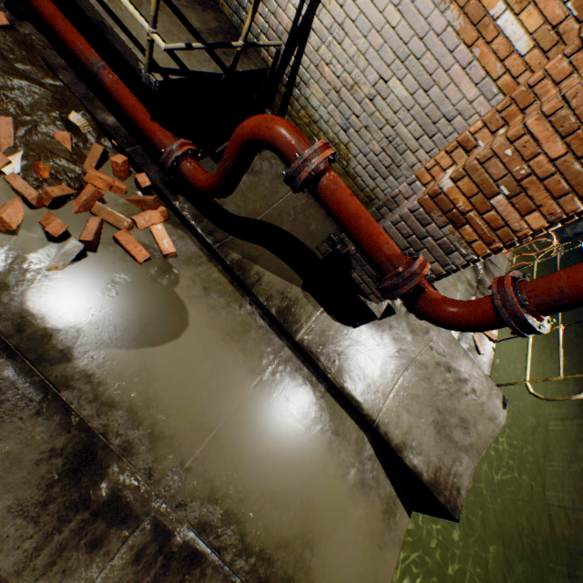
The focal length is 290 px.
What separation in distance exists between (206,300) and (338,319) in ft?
4.86

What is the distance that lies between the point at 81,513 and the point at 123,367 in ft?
2.95

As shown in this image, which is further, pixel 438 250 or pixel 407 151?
pixel 407 151

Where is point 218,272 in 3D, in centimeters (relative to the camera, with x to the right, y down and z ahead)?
(-75, -19, 298)

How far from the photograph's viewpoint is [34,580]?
5.02ft

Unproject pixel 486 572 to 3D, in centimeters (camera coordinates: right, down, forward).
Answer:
(622, 895, 928)

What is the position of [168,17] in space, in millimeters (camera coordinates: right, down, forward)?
(-1083, -2403, 2559)

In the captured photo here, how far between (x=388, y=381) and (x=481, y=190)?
222 cm

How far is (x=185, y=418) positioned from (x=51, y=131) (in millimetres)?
2771

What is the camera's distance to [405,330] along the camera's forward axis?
140 inches

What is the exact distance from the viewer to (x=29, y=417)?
179 centimetres

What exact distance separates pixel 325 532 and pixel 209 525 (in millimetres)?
1087

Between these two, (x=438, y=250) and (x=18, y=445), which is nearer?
(x=18, y=445)

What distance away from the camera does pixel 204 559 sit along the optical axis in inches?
77.3

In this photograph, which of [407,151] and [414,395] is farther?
[414,395]

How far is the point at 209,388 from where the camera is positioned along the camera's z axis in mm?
2514

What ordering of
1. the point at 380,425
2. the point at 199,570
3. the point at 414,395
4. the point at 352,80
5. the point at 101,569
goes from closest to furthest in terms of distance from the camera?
the point at 101,569
the point at 199,570
the point at 352,80
the point at 380,425
the point at 414,395

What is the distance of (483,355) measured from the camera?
4.60 metres

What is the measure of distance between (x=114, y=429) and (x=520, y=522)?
506 inches

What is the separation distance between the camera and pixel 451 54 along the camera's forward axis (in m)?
2.24

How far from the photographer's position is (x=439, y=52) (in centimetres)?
227

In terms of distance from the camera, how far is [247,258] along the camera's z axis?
10.1 ft

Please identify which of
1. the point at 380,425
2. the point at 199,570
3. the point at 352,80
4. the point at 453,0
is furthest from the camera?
the point at 380,425
